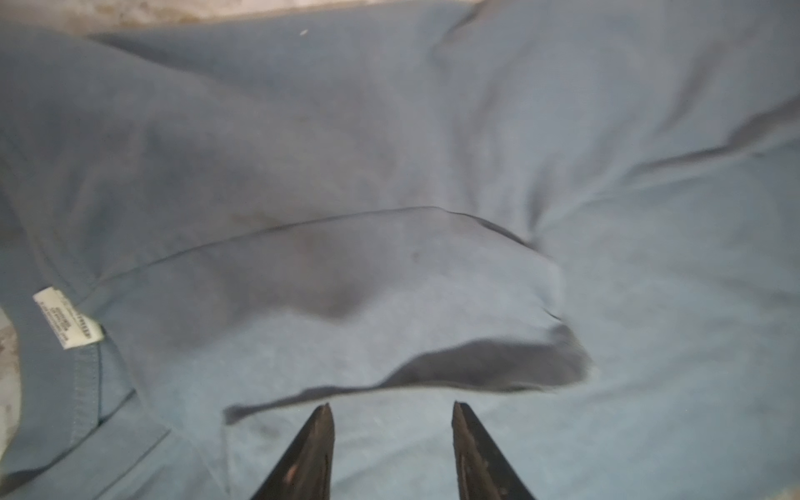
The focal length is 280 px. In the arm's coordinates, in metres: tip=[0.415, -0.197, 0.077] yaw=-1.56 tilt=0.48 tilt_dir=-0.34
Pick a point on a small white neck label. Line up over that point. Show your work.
Small white neck label: at (76, 328)
Going straight down, the gripper lands at: (371, 356)
Error right in the picture ~ -0.140 m
Error up in the picture ~ 0.022 m
Picture right, in the arm's axes = (cos(yaw), sin(yaw)) = (cos(-1.56), sin(-1.56)) = (0.011, -1.000)
Picture up, in the arm's axes = (-sin(yaw), cos(yaw)) = (1.000, 0.011)
Move = error right * picture right + error up * picture up = -0.140 * (0.011, -1.000) + 0.022 * (1.000, 0.011) = (0.020, 0.140) m
Target = tip + move = (0.415, -0.197) + (0.020, 0.140) = (0.435, -0.057) m
Length of the move = sqrt(0.020**2 + 0.140**2) = 0.141 m
Lined up to begin with (within 0.02 m)? 0.141 >= 0.02, so no
